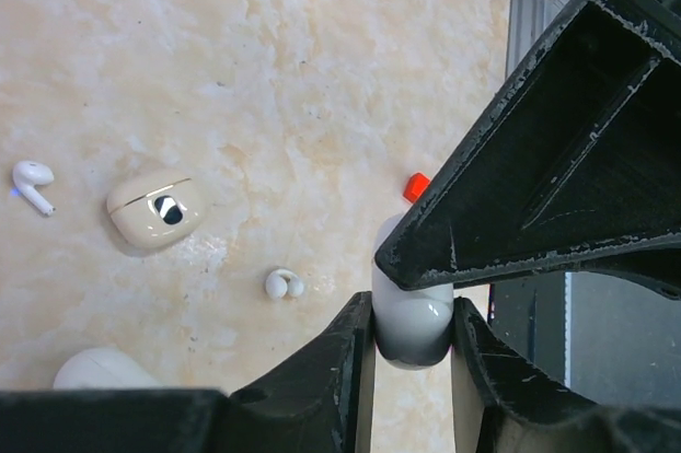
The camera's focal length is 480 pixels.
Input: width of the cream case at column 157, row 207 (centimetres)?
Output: approximately 5.3 centimetres
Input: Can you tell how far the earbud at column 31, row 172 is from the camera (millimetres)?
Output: approximately 265 millimetres
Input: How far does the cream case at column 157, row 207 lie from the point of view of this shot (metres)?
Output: approximately 0.291 metres
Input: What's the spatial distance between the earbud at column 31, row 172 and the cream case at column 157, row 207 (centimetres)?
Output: approximately 6.6 centimetres
